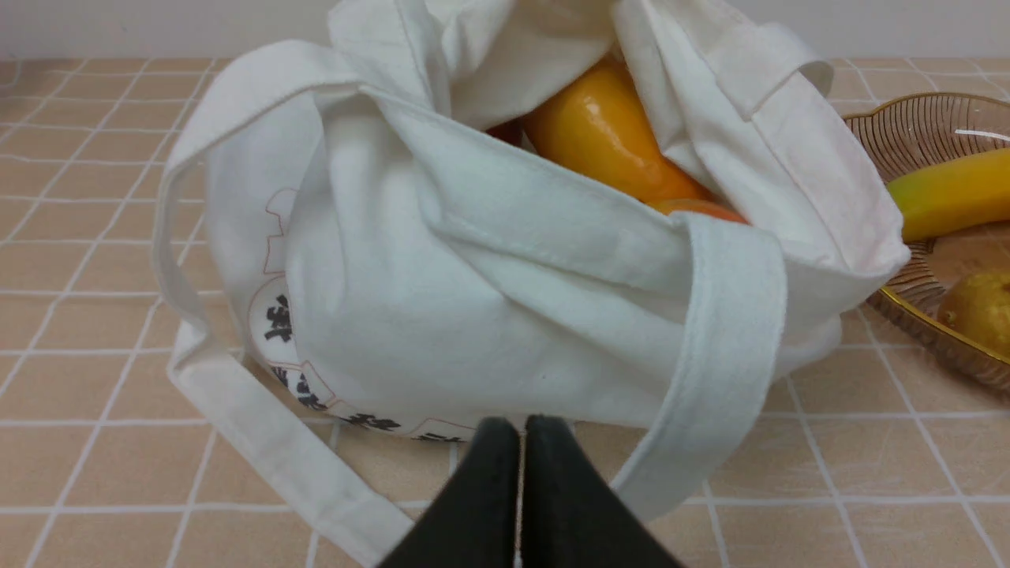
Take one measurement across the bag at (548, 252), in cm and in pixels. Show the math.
True size ~ 29.0 cm
Edges: (176, 309), (892, 200)
Size in the image = sqrt((892 - 176)**2 + (309 - 200)**2) = 724 px
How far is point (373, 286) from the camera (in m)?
0.237
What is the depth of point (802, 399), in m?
0.351
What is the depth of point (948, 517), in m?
0.301
